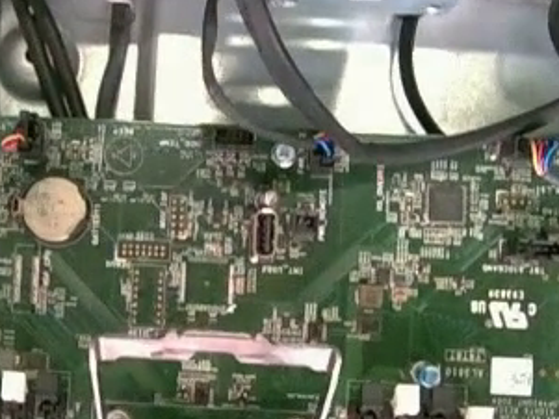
Prompt: Determine whether the spot at 494,104 is positioned farther from the camera than the spot at 268,208. (Y/N)
Response: Y.

Prompt: Please estimate how far the spot at 240,0 lies from the spot at 433,342. (in mm) Just the number.
Response: 123

Prompt: Can you tell how far the spot at 530,293 is from the camera? (in mm) Just the number.
Response: 241

Prompt: Order the spot at 433,342 and the spot at 240,0 by distance to the camera: which is closest?
Response: spot at 240,0

Prompt: Camera distance of the spot at 121,95? (in mm) Just the number.
Response: 249

Prompt: I want to know how far the spot at 262,10 is from the camera. (in mm) Just the number.
Response: 173

